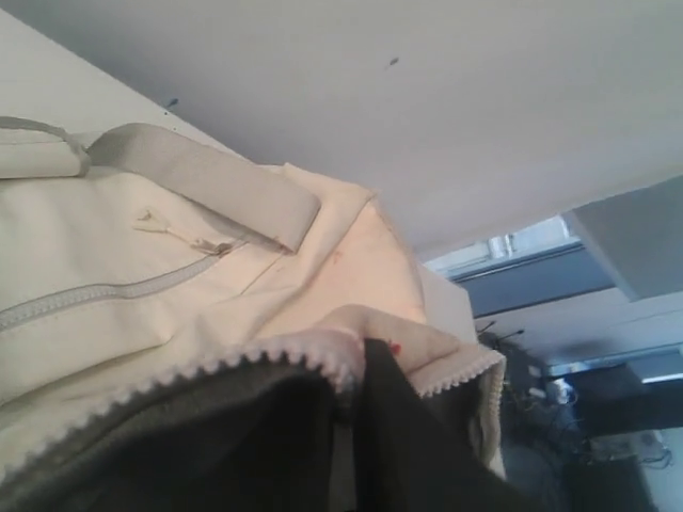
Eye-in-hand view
Input: How far into the scene is the point at (130, 104), counting from the camera?
Options: 15.1 inches | 33.2 inches | 160.2 inches | 72.9 inches
Output: 15.1 inches
Input: Can you tell how far the point at (582, 319) is from the camera?
Options: 82.5 inches | 43.5 inches | 23.0 inches
Output: 82.5 inches
Input: Does the camera see the point at (424, 164) from a shorter distance than the point at (303, 425)?
Options: No | Yes
Output: No
Input: whether the point at (457, 31) is farther from the viewer than the point at (124, 248)
Options: Yes | No
Output: Yes
Input: the camera and the point at (512, 304) less than 200 inches apart?
Options: No | Yes
Output: Yes
Input: How much is the distance from the point at (303, 425) to the point at (582, 319)?
Options: 43.1 inches | 88.9 inches | 20.9 inches | 183.1 inches
Output: 88.9 inches
